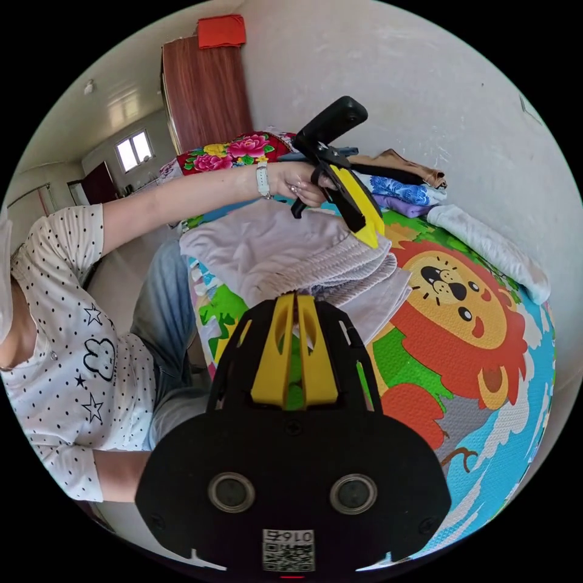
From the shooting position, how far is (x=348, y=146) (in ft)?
2.522

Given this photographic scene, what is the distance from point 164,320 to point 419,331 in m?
0.710

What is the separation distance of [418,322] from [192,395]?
1.898 ft

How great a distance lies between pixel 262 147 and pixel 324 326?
1255 mm

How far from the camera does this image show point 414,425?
0.131 m

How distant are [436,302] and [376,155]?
92.9 cm

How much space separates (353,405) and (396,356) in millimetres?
187

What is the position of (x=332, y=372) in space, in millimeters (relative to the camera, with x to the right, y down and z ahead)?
(17, 32, 67)

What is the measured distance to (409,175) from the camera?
40.2 centimetres

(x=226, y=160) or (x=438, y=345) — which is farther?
(x=226, y=160)

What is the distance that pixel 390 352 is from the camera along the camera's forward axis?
0.200 metres

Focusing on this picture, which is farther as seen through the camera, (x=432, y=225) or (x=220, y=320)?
(x=432, y=225)

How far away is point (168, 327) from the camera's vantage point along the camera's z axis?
51.2 cm

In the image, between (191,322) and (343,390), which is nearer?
(343,390)

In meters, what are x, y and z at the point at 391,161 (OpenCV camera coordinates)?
(0.422, -0.575, 0.525)

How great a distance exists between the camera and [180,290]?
564 mm

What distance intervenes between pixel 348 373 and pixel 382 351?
0.172 m

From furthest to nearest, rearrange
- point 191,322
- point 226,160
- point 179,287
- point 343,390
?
point 226,160
point 191,322
point 179,287
point 343,390

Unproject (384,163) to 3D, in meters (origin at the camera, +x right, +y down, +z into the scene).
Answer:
(0.359, -0.518, 0.493)

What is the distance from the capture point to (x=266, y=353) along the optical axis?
0.246 ft

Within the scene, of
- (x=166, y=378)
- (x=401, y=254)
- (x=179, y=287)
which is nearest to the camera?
(x=401, y=254)

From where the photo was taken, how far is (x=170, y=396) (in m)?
0.360

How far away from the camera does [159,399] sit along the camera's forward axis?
0.342 m
